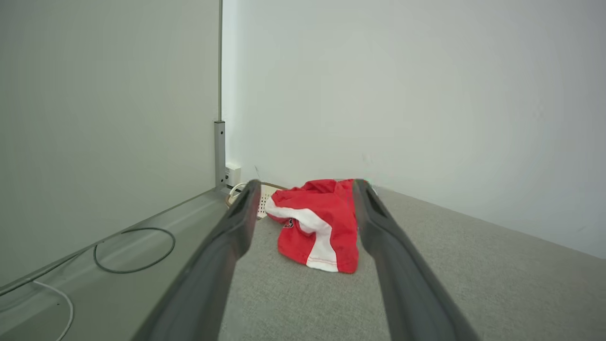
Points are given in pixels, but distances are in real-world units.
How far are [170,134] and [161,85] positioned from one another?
15.8 cm

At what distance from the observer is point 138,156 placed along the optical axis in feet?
2.272

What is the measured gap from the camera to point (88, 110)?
55.5 cm

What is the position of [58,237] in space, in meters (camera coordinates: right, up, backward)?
(-0.612, -0.186, -0.560)

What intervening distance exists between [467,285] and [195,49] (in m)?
0.911

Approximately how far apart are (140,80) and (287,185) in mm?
577

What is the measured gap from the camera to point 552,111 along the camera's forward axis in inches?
19.38

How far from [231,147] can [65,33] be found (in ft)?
2.055

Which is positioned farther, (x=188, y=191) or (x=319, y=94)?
(x=188, y=191)

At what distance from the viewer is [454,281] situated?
0.289 metres

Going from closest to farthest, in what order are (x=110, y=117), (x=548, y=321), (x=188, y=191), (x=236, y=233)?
1. (x=236, y=233)
2. (x=548, y=321)
3. (x=110, y=117)
4. (x=188, y=191)

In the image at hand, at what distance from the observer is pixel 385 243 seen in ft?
0.244

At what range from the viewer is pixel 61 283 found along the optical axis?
0.597 meters

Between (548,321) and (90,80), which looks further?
(90,80)

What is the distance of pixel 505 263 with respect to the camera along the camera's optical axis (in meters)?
0.323

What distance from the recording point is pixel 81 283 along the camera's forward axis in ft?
1.992

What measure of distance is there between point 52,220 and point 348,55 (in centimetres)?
90.4

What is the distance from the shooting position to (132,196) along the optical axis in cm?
71.0

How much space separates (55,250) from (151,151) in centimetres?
34.7

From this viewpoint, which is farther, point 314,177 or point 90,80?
point 314,177

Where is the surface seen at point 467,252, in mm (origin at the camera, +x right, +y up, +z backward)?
(257, -135, -343)

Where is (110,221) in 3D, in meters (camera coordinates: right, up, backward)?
(-0.556, -0.171, -0.668)

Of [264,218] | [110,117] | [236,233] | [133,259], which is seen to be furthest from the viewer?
[133,259]
